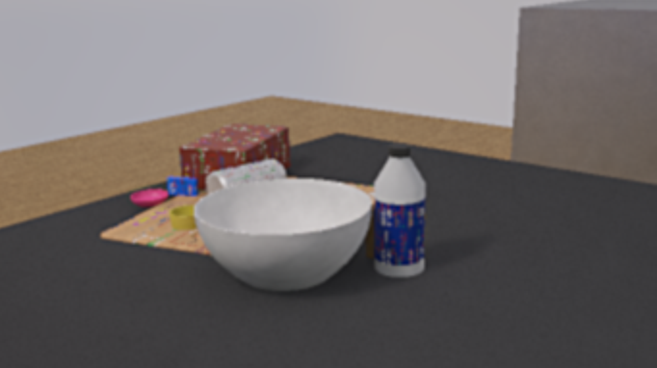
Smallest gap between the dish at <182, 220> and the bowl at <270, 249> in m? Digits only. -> 0.123
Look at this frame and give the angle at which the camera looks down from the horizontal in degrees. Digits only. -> 17
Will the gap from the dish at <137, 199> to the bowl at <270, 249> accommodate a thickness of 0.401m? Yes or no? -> no
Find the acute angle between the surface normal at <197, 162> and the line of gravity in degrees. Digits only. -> 90
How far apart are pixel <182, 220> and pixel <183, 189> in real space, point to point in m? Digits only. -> 0.182
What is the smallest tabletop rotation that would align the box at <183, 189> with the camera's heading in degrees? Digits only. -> 73
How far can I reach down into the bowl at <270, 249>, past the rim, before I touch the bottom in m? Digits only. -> 0.089
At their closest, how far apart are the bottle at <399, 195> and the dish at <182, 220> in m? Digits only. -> 0.299
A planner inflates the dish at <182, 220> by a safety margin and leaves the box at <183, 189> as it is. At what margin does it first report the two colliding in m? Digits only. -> 0.119
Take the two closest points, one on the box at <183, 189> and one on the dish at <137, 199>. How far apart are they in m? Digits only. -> 0.018
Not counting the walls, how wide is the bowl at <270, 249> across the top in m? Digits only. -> 0.221
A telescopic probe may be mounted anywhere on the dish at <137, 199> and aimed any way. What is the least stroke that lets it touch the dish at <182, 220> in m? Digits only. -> 0.087
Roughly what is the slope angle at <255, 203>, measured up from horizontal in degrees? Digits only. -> 73
